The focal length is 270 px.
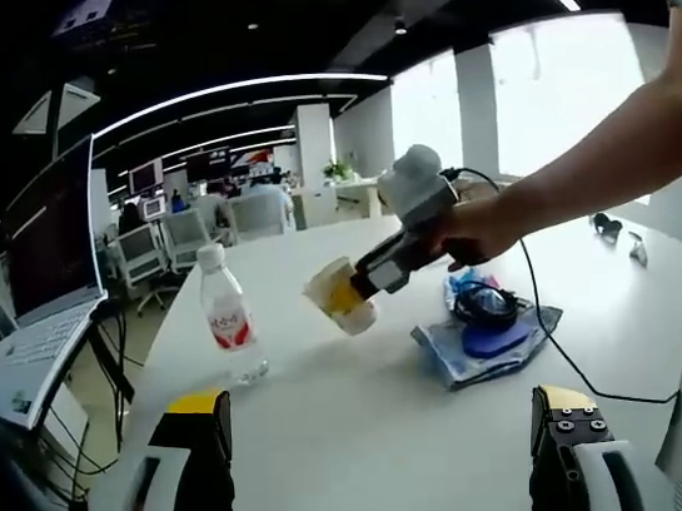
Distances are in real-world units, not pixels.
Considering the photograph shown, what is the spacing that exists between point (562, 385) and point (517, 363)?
6.9 centimetres

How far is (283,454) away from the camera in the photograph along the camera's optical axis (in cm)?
20.1

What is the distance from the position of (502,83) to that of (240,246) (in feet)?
10.193

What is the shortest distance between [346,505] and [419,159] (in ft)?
1.051

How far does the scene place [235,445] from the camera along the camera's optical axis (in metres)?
0.210

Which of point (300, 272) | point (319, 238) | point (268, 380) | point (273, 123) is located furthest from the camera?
point (273, 123)

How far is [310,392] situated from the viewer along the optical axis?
27.9 centimetres

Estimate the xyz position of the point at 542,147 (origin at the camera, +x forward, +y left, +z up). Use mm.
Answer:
(1943, -1972, 1173)

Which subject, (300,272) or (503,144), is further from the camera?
(503,144)

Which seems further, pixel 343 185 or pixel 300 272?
pixel 343 185

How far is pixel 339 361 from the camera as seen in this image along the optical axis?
0.326m

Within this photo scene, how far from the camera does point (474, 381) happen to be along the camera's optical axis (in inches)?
9.79

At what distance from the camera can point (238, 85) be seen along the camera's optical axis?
3.431 metres

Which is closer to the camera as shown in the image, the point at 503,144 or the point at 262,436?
the point at 262,436

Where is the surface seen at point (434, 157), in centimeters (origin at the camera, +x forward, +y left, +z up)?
(23.9, -9.0, 9.9)

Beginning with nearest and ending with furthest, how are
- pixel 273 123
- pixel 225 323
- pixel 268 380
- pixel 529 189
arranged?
pixel 529 189 → pixel 225 323 → pixel 268 380 → pixel 273 123

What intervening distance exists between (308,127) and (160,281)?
14.054ft

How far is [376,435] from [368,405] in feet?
0.134

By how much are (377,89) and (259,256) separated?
16.837 ft

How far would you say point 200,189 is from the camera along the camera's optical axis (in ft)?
9.845

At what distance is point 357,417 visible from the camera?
23.7 centimetres

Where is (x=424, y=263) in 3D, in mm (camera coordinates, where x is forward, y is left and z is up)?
(261, -85, -8)

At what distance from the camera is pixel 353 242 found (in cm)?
82.9
